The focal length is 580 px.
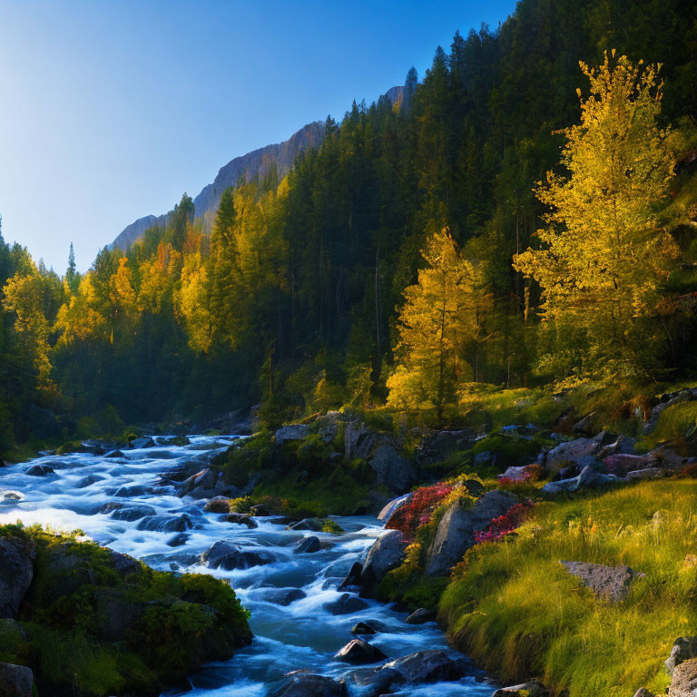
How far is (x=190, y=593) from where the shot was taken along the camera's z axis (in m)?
11.2

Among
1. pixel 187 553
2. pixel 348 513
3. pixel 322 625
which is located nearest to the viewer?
pixel 322 625

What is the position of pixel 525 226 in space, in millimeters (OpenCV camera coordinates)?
(14496, -10024, 47281)

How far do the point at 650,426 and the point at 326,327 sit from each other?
171ft

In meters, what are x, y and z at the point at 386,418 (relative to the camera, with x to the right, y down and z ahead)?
(1.97, 3.67, 30.05)

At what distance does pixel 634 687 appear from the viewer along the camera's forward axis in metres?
6.80

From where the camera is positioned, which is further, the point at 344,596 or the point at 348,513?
the point at 348,513

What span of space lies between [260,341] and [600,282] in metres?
54.8

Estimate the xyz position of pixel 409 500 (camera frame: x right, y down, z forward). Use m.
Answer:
(1.88, 4.67, 17.70)

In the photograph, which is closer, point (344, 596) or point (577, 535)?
point (577, 535)

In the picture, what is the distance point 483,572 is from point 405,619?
2074mm

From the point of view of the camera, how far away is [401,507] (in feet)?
54.7

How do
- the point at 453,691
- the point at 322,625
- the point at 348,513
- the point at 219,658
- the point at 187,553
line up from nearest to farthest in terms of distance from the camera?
the point at 453,691
the point at 219,658
the point at 322,625
the point at 187,553
the point at 348,513

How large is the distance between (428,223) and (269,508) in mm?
37985

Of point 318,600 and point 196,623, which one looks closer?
point 196,623

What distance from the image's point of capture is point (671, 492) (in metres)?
12.2

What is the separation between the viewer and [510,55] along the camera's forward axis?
245ft

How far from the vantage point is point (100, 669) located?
342 inches

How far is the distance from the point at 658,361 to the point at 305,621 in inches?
547

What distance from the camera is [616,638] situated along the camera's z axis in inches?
305

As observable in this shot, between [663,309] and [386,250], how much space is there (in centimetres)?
4717

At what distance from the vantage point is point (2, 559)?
374 inches

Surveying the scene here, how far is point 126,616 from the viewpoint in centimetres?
980
